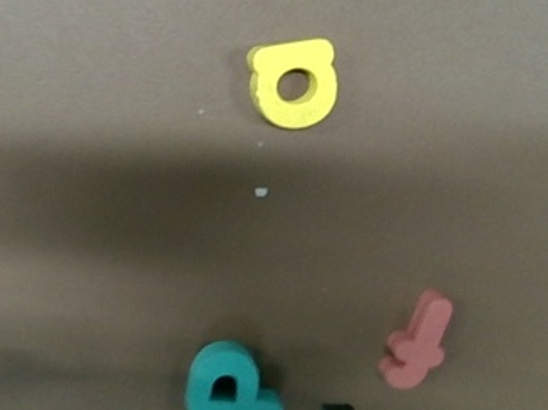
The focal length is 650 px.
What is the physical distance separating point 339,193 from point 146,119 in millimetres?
65

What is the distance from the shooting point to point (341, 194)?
0.687 feet

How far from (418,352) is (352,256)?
3.9cm

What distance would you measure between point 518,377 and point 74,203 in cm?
16.7

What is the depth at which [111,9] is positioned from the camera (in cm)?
17.6

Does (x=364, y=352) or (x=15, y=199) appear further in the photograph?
(x=364, y=352)

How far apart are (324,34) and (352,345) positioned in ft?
0.337

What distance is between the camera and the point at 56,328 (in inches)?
7.71

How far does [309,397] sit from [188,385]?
0.044m

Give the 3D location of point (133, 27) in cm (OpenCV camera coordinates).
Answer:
(-4.0, -5.0, 17.9)

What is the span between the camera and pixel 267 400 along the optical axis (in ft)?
0.704

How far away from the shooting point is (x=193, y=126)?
0.191 m

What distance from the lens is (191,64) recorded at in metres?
0.186

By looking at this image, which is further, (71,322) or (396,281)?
(396,281)

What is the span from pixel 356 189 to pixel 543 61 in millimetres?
71

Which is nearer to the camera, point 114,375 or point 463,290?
point 114,375

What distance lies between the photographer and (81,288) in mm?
195

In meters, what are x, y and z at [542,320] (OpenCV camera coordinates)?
(0.091, 0.040, 0.242)

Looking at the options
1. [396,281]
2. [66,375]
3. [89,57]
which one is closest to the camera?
[89,57]

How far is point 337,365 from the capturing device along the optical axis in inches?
8.87

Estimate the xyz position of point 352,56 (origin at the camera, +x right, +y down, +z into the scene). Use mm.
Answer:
(23, -45, 199)

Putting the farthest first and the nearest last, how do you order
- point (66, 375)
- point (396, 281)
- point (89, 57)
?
point (396, 281), point (66, 375), point (89, 57)

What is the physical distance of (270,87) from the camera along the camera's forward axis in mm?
188
